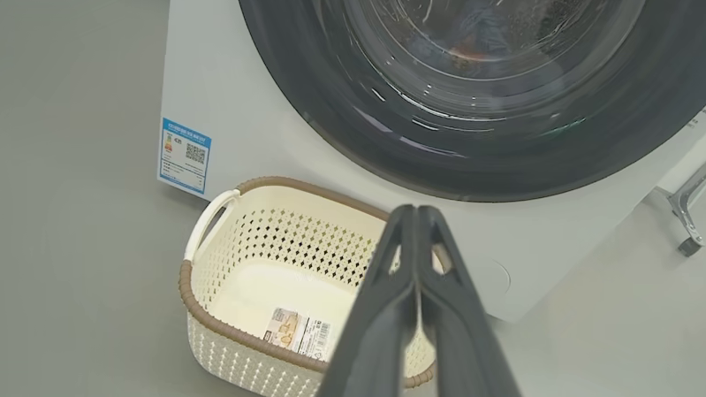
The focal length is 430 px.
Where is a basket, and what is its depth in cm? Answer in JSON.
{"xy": [271, 269], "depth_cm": 60.0}
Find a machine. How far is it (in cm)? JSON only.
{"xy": [483, 3], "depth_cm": 47.2}
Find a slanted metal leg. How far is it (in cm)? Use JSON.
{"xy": [679, 198], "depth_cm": 124.4}
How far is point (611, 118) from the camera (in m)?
0.44
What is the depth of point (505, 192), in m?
0.49
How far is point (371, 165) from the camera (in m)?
0.50
